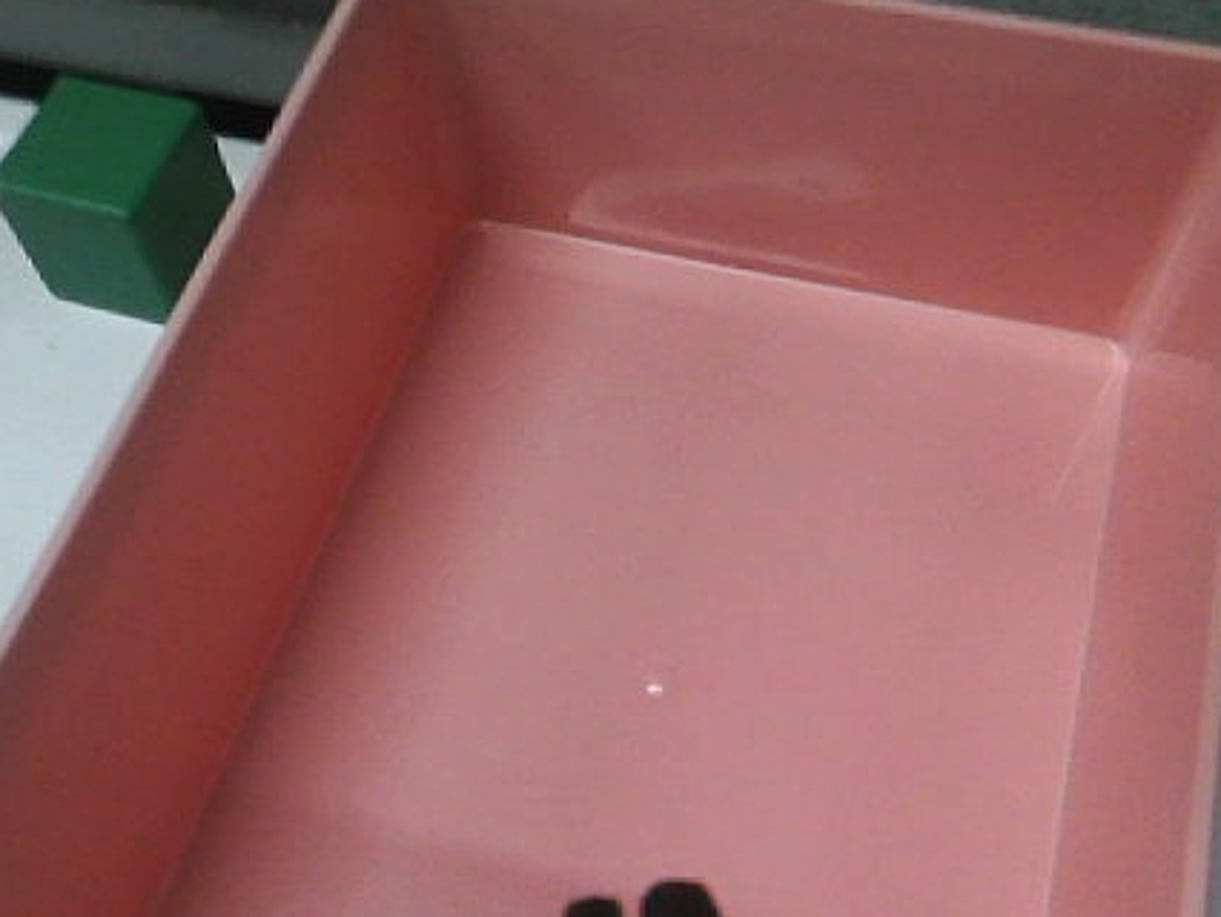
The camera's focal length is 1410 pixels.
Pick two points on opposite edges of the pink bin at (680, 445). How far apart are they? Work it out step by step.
Actual span ≈ 23.9 cm
Edge pixels: (54, 553), (1219, 681)
Apparent span = √((1219 − 54)² + (681 − 553)²) = 1172 px
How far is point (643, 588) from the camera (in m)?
0.402
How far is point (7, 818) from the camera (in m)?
0.295
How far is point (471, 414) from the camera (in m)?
0.433
